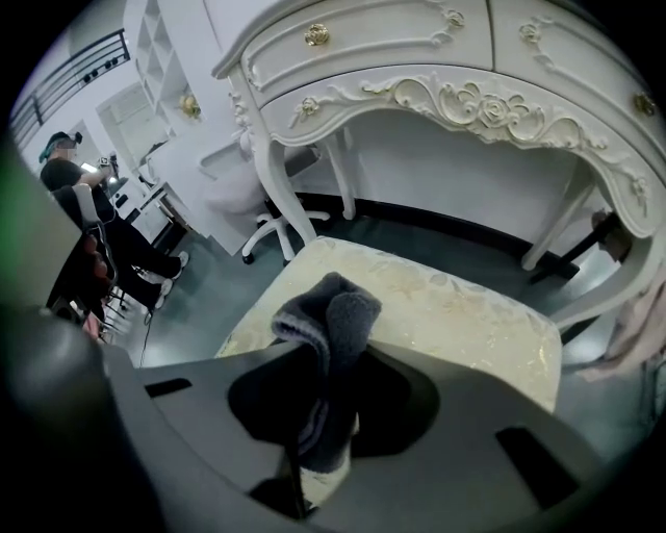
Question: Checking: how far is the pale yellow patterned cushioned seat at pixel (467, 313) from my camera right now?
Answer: 109 mm

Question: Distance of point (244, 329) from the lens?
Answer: 143 mm

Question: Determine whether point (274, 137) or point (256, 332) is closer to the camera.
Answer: point (256, 332)

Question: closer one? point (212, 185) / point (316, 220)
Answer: point (212, 185)

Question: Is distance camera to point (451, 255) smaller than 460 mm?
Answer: no

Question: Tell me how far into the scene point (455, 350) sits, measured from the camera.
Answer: 95 mm

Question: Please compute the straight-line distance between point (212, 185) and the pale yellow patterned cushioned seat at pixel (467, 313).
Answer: 968 mm

